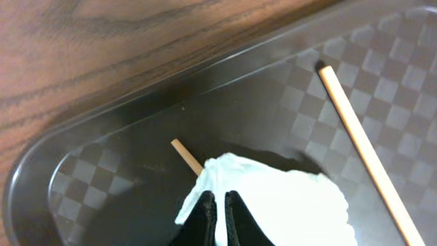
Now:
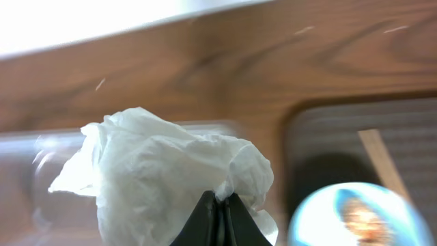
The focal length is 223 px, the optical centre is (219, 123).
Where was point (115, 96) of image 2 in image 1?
out of view
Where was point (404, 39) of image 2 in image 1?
out of view
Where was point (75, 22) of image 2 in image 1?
out of view
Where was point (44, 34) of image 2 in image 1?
out of view
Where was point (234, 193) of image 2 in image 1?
on the gripper
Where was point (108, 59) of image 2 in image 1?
out of view
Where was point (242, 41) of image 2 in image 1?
out of view
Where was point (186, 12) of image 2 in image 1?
out of view
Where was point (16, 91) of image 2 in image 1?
out of view
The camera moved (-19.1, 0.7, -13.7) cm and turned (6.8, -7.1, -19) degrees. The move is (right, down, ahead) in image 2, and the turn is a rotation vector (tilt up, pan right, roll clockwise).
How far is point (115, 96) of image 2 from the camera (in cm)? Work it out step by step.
Same point in image 1: out of view, so can't triangulate
Depth by eye ≈ 32.7 cm
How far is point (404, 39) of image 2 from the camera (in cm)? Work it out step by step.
Same point in image 1: out of view, so can't triangulate
Depth by eye ≈ 28.5 cm
